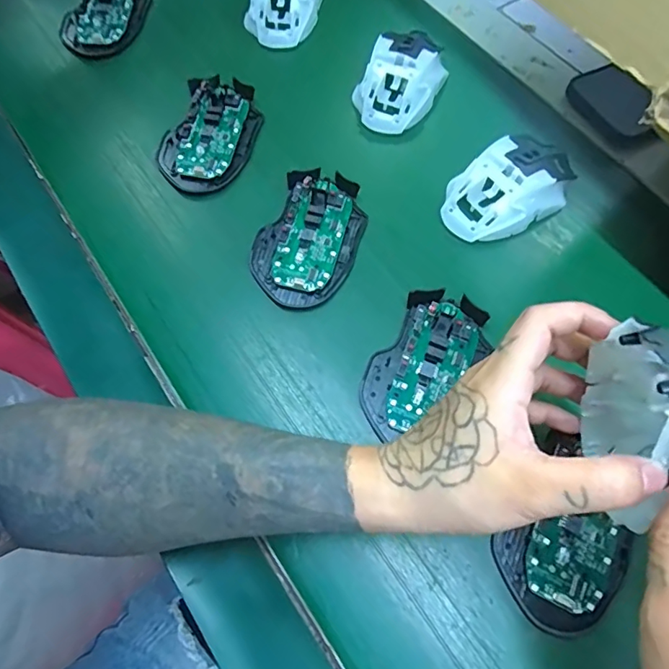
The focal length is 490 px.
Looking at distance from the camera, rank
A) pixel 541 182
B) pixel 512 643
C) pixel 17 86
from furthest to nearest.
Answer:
1. pixel 17 86
2. pixel 541 182
3. pixel 512 643

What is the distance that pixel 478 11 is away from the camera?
0.494 metres

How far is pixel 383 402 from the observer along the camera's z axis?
330mm

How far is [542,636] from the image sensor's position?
0.912 feet

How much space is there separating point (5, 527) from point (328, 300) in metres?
0.234

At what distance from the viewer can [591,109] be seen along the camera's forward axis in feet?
1.391

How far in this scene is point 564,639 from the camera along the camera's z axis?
0.906 ft

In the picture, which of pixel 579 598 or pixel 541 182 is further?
pixel 541 182

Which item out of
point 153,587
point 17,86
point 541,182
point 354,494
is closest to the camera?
point 354,494

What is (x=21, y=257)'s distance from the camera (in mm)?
367

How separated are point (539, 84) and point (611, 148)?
3.89 inches

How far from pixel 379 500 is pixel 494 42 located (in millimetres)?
461

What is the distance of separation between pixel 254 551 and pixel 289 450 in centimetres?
8.8

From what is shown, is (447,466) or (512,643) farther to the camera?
(512,643)

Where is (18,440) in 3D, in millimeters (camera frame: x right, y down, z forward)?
(-161, 54, 251)

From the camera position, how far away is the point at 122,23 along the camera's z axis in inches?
18.79

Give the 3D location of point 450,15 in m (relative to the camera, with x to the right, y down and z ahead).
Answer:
(0.115, -0.316, 0.489)

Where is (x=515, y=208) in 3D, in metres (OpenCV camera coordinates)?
(0.136, -0.095, 0.371)

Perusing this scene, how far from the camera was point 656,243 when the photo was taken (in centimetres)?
52.5

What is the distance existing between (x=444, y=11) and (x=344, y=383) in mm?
398

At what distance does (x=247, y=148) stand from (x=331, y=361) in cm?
20.6

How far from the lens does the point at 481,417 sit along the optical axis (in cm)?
22.4

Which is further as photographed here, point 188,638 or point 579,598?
point 188,638
